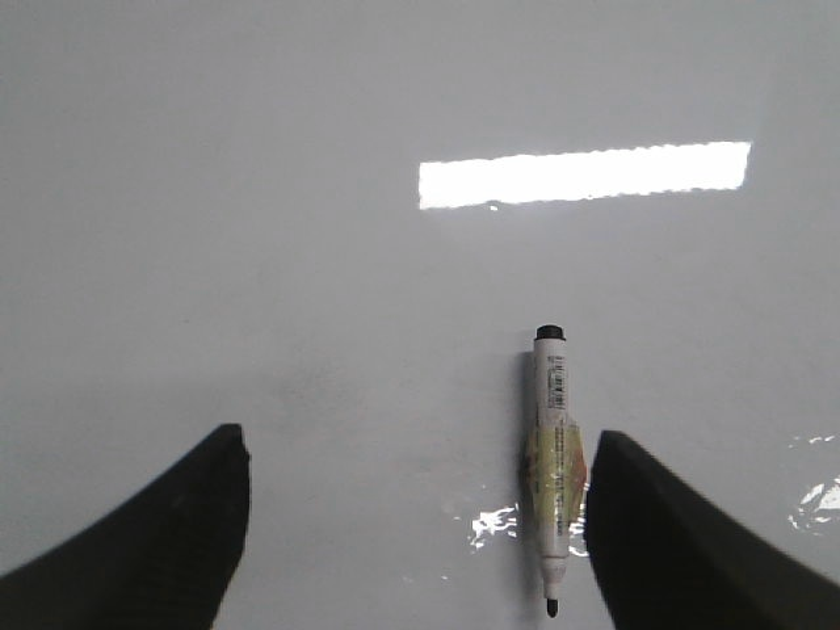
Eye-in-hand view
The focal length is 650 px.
The lateral move that lines the hand up with the marker is 0.065 metres to the right.
The distance from the camera to the marker is 0.303 metres.
